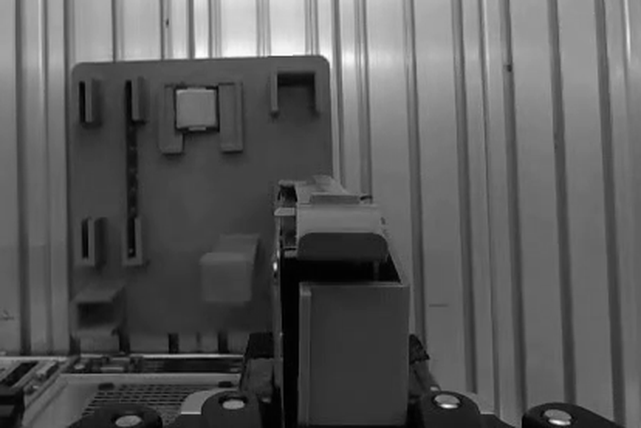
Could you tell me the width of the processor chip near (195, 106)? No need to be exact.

33 millimetres or so.

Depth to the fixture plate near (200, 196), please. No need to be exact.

490 millimetres.

